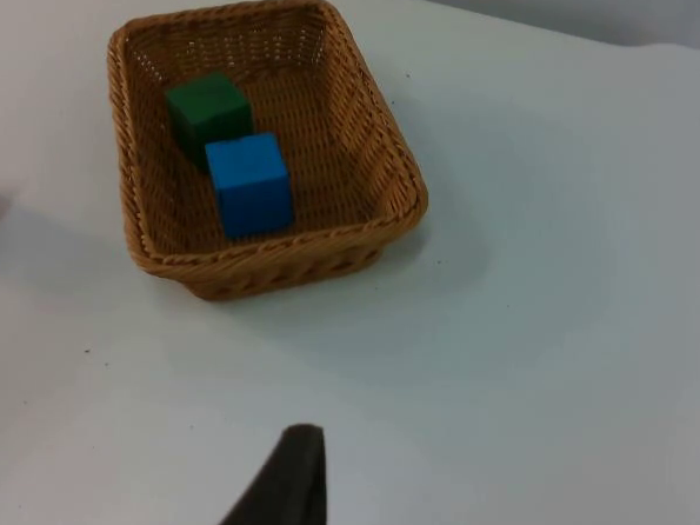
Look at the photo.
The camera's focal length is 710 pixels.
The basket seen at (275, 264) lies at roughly forty-five centimetres from the camera.
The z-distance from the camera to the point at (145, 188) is forty-nine centimetres.
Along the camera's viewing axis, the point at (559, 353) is forty-seven centimetres out.
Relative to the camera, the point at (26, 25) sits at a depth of seventy-five centimetres.
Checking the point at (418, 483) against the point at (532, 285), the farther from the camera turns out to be the point at (532, 285).
